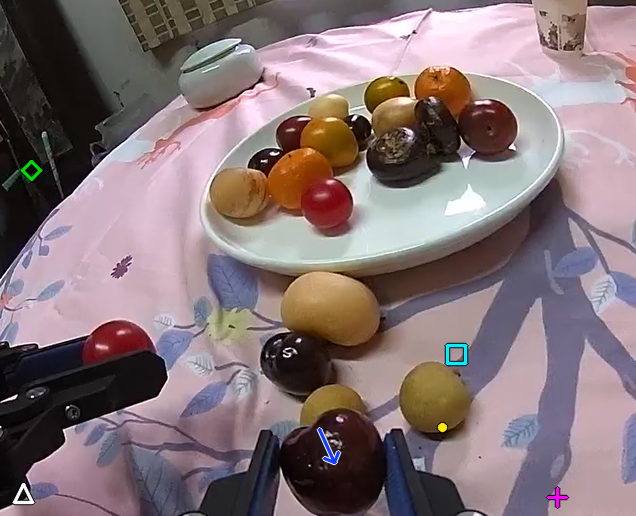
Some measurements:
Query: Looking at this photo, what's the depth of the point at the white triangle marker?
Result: Approximately 7.9 cm.
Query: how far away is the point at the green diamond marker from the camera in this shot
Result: Approximately 166.3 cm.
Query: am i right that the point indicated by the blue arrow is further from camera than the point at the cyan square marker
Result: No.
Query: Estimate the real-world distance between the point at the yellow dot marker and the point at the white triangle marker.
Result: Approximately 14.4 cm.
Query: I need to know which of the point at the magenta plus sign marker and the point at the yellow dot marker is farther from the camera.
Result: The point at the yellow dot marker.
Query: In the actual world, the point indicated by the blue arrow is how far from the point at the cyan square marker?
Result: Approximately 9.9 cm.
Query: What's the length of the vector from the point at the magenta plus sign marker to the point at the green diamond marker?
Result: Approximately 217.4 cm.
